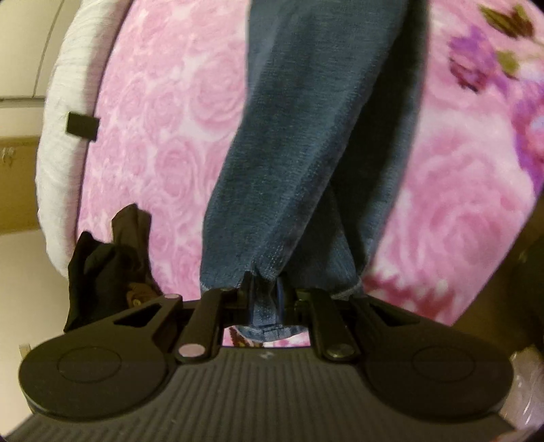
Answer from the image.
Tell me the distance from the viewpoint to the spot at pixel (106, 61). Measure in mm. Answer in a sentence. Seen from the camera, the spot at pixel (106, 61) lies at a depth of 514 millimetres.
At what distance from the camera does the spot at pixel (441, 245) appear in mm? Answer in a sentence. The spot at pixel (441, 245) lies at roughly 152 millimetres from the camera.
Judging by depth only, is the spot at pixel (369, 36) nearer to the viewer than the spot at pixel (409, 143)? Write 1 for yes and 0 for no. 1
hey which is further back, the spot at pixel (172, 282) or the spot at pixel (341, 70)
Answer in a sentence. Comparing the spot at pixel (341, 70) and the spot at pixel (172, 282), the more distant object is the spot at pixel (172, 282).
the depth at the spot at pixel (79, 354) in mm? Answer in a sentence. Seen from the camera, the spot at pixel (79, 354) lies at a depth of 48 millimetres.
